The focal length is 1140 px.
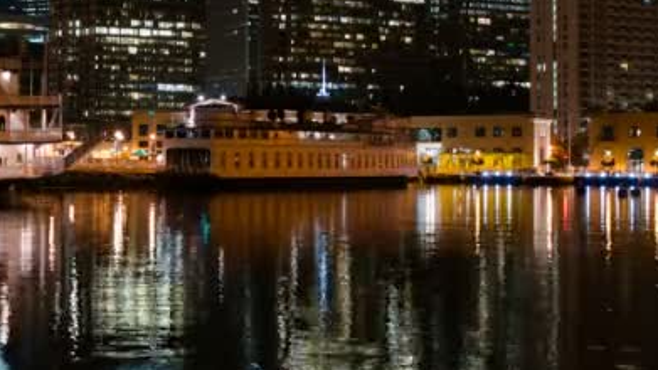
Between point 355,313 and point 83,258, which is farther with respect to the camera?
point 83,258

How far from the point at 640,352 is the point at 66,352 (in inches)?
377

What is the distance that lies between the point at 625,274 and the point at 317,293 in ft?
30.8

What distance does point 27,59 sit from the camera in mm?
79494

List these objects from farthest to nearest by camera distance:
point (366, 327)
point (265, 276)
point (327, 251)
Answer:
1. point (327, 251)
2. point (265, 276)
3. point (366, 327)

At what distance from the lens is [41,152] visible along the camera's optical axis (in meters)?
79.6

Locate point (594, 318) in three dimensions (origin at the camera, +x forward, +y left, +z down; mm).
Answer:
(22798, -5322, 2678)

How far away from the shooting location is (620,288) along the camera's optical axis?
91.1 feet

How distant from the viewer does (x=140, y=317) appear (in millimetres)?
22580

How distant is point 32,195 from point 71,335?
5748 centimetres

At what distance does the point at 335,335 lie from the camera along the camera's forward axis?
2064cm

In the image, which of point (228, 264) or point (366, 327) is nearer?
point (366, 327)

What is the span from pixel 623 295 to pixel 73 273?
553 inches

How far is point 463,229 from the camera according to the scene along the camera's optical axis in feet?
160

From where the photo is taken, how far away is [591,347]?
1953 centimetres

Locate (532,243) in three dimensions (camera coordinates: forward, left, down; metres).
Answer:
(41.69, -7.45, 2.13)

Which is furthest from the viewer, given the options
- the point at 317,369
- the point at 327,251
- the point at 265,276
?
the point at 327,251

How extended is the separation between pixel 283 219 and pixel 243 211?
8.03 meters

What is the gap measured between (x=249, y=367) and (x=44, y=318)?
6.40 meters

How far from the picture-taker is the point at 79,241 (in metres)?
40.2

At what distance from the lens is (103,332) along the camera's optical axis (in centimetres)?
2090

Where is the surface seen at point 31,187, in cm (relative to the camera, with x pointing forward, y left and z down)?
(7680, 1997, 17)

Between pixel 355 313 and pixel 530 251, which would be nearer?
pixel 355 313
